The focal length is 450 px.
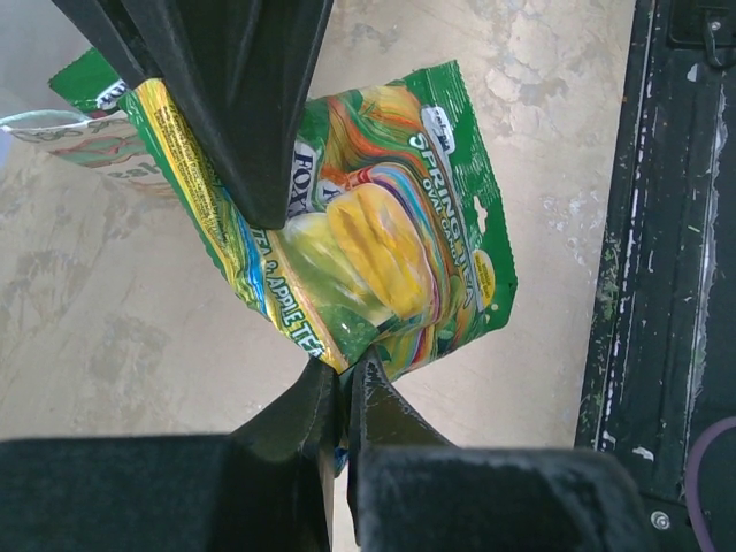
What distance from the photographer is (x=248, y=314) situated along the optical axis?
0.455 meters

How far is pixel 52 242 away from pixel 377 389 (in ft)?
1.852

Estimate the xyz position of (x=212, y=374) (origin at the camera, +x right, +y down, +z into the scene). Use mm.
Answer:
(-163, 95, 448)

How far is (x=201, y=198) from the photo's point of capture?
120 millimetres

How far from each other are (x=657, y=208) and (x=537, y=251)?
0.366 feet

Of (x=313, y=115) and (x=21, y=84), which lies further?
(x=21, y=84)

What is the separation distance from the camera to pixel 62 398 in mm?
474

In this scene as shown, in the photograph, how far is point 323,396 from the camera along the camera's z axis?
0.100 metres

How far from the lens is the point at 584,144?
42.9cm

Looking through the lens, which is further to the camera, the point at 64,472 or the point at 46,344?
the point at 46,344

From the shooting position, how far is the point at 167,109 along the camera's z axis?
0.371 feet

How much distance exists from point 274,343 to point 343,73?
303 millimetres

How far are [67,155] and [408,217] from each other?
0.277 meters

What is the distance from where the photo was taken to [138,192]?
51.0 centimetres

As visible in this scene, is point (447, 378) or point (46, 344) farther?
point (46, 344)

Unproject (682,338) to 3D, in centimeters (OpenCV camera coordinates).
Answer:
(26.2, 5.0, 37.5)

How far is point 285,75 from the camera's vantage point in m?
0.129

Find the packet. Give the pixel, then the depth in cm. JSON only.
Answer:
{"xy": [380, 230], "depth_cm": 14.1}
